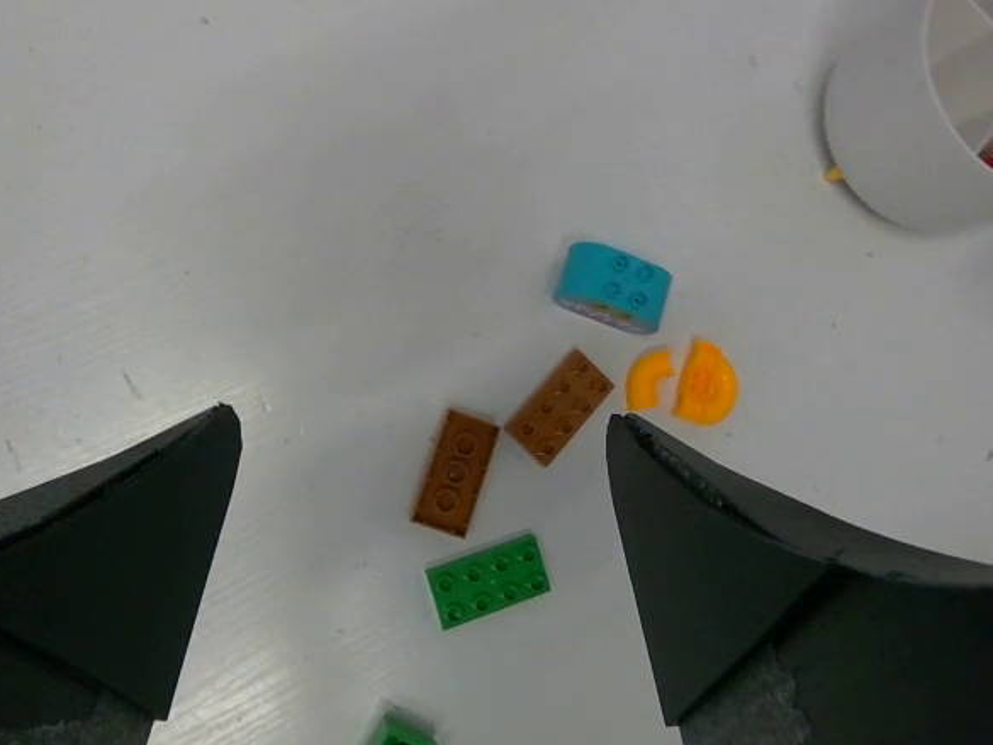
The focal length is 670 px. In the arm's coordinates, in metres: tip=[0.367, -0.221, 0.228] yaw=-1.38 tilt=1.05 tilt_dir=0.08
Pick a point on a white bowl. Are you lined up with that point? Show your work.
White bowl: at (898, 136)
Spot straight below the gripper: (364, 438)
Offset right in the image ≈ 0.296 m
Offset up in the image ≈ 0.174 m
Image right, in the arm's axes = (cos(yaw), sin(yaw)) = (cos(-1.38), sin(-1.38)) = (0.190, -0.982)
Image up, in the arm's axes = (-sin(yaw), cos(yaw)) = (0.982, 0.190)
Move = offset right × image right + offset up × image up = 0.296 × (0.190, -0.982) + 0.174 × (0.982, 0.190) = (0.227, -0.258) m
New position = tip + move = (0.367, -0.221) + (0.227, -0.258) = (0.594, -0.479) m
Distance to move = √(0.227² + (-0.258)²) = 0.344 m
Lined up (within 0.02 m)? 0.344 ≥ 0.02, so no
